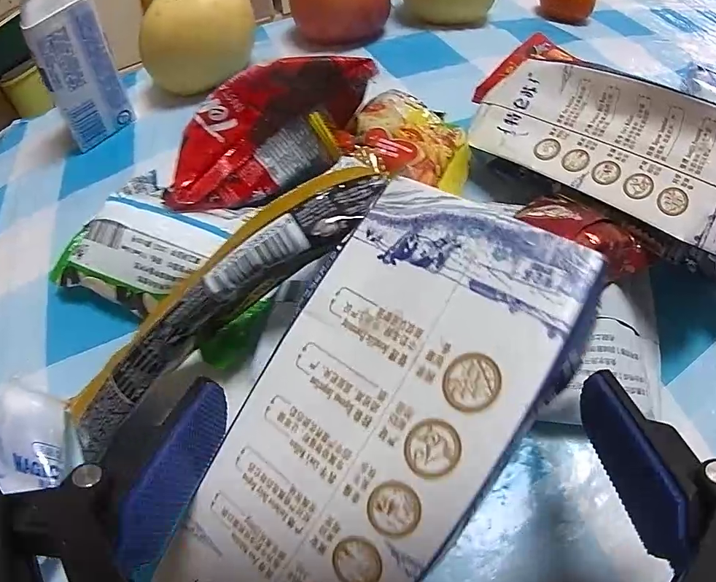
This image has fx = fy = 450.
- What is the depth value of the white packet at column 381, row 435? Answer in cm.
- 8.1 cm
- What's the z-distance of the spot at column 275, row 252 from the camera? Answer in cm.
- 11.9 cm
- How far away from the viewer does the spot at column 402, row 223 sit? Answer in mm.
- 92 mm
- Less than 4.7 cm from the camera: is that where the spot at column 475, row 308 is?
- nope
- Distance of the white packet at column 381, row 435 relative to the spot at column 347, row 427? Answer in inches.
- 0.3 in
